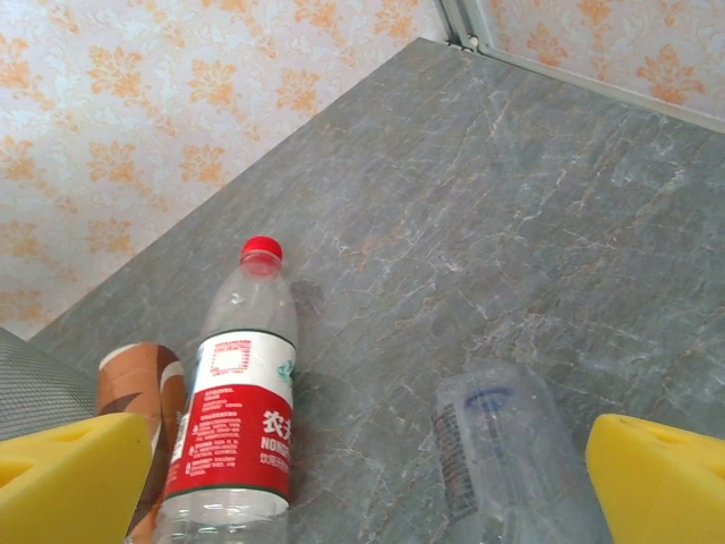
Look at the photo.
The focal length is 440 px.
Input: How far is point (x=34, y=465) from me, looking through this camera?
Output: 6.9 cm
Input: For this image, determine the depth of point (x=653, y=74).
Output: 34.4 cm
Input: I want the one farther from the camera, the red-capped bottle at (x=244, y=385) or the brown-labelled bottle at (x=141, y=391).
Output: the brown-labelled bottle
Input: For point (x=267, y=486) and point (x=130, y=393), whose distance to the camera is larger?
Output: point (x=130, y=393)
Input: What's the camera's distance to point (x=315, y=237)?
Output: 38.6 cm
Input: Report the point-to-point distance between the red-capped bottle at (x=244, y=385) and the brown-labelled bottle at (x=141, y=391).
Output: 8.9 cm
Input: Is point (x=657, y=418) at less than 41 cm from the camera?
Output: yes
